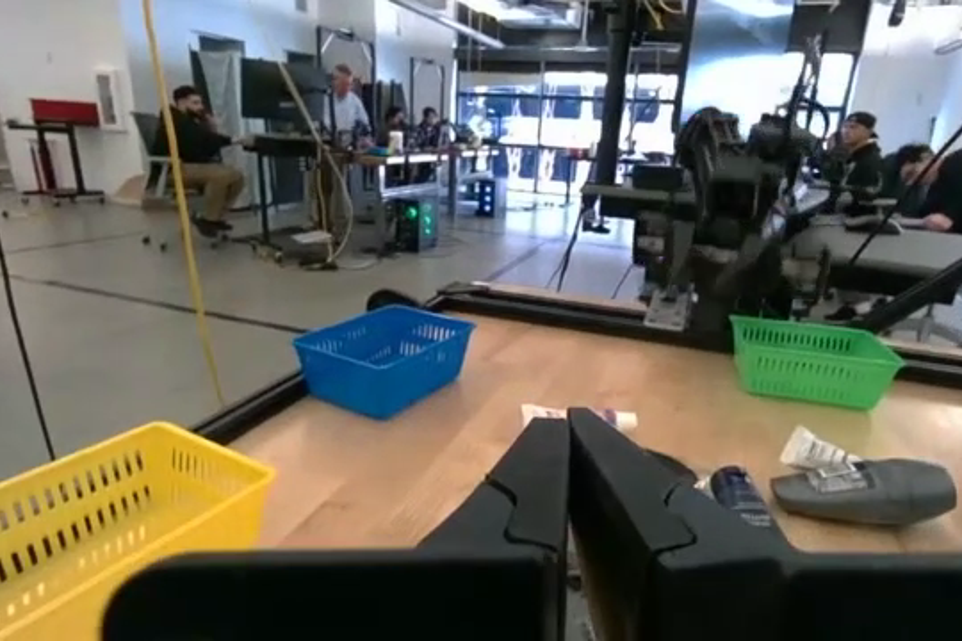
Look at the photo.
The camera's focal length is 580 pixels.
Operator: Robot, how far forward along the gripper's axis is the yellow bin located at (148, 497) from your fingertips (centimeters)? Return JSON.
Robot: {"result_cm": 21.2}
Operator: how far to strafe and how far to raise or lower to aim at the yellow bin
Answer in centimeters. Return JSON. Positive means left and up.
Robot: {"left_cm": 24.2, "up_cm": -17.4}
